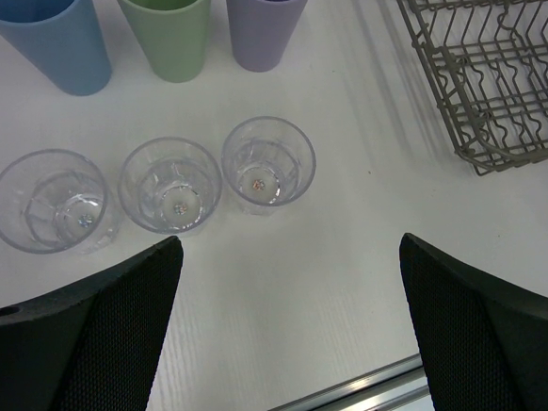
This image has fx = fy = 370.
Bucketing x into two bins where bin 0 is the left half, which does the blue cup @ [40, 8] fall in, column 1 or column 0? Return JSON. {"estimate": "column 0"}
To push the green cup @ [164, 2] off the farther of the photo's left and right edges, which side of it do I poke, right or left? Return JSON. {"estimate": "left"}
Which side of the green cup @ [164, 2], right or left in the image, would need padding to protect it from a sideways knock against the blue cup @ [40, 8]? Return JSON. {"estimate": "left"}
